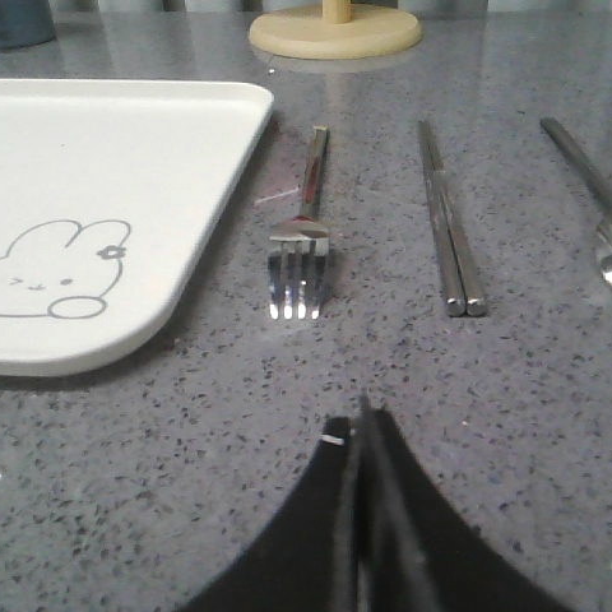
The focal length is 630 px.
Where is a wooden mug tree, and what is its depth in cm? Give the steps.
Pixel: (335, 28)
Edge pixels: (250, 29), (421, 29)
Apparent size = 421 - 250 = 171 px
Physical size ~ 14.4 cm
Depth = focal length * physical size / apparent size = 630 * 14.4 / 171 = 53.1 cm
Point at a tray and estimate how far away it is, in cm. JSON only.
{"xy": [92, 185], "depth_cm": 31.3}
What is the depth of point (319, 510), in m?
0.08
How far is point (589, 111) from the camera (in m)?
0.39
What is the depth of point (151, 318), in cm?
20.3
